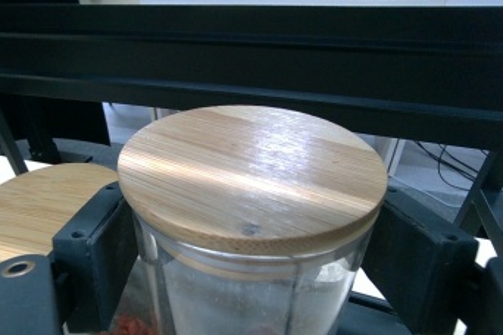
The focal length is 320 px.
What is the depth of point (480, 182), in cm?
17.8
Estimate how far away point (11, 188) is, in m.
0.144
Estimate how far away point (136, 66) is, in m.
0.212
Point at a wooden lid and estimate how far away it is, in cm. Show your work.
Pixel: (252, 179)
Endpoints: (119, 180), (386, 180)
Size in the image = 386 − 119 = 267 px
Actual size ≈ 5.3 cm
Distance from the camera = focal length × actual size / size in the image = 320 × 5.3 / 267 = 6.4 cm
